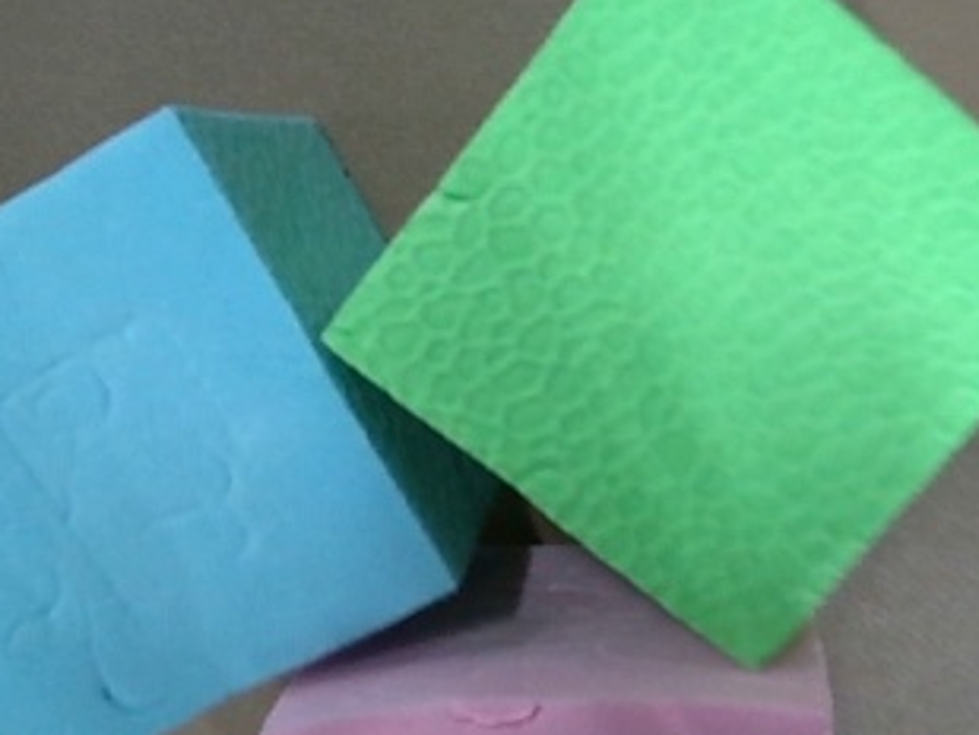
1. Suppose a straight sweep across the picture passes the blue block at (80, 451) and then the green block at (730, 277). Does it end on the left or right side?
right
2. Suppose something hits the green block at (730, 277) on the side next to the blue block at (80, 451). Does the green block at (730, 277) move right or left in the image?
right
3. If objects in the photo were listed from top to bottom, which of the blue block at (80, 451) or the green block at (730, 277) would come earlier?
the green block
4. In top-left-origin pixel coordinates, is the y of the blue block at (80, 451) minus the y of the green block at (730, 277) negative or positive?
positive
